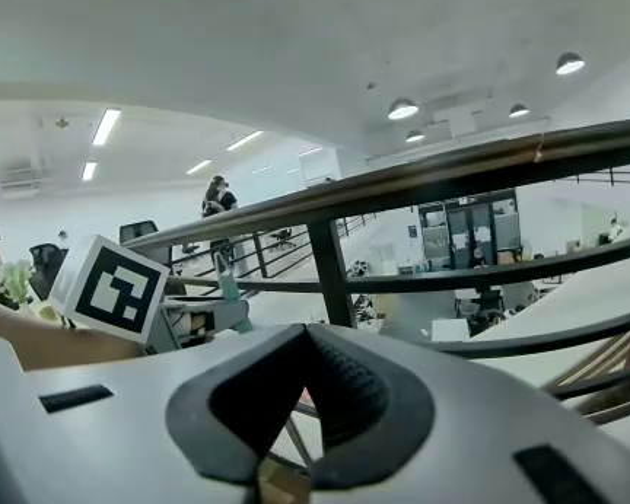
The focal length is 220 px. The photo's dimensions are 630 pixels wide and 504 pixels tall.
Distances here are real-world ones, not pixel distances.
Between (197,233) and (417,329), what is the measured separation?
17.199 ft

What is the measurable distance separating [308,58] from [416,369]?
4.021 meters

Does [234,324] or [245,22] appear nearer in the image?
[234,324]

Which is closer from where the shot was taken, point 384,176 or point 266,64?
point 384,176

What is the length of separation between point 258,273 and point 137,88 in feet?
7.415

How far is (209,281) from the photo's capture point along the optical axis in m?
0.810

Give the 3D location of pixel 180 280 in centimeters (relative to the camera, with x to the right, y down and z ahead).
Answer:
(-63.3, 14.9, 94.8)

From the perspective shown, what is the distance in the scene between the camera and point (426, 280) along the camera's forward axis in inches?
17.33

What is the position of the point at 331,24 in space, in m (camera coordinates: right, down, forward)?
(0.285, -3.161, 2.131)

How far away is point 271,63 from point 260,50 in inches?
10.02

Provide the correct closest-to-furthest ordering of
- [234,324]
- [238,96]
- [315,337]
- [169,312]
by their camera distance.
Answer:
1. [315,337]
2. [169,312]
3. [234,324]
4. [238,96]

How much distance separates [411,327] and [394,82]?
17.356 feet

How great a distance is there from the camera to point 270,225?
56.9 cm

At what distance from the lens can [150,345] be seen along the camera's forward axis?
0.496 ft

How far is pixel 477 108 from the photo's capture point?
392.4cm

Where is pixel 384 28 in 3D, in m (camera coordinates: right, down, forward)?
(1.097, -3.257, 2.225)

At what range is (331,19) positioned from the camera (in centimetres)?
205.9

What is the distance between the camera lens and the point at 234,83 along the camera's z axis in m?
1.979

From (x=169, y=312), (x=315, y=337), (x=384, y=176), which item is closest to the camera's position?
(x=315, y=337)

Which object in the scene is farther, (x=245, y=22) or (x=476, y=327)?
(x=476, y=327)

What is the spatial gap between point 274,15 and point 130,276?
347.8 cm

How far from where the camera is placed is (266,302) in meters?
2.322

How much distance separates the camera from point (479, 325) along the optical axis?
4016mm
